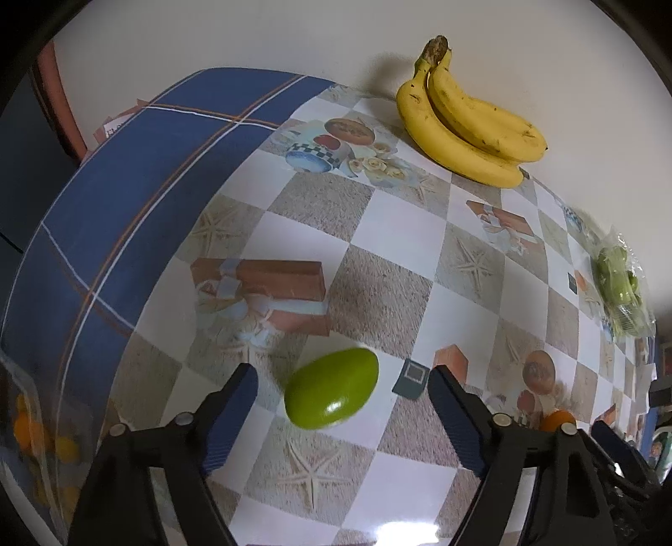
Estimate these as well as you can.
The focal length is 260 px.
1. Estimate the camera's range to point <321, 349>. [centimeters]
15.6 cm
2. Which one is farther, camera-wise: point <381, 332> or point <423, 125>?
Point <423, 125>
3. What's the depth to point <519, 207> (centimeters)?
24.0 cm
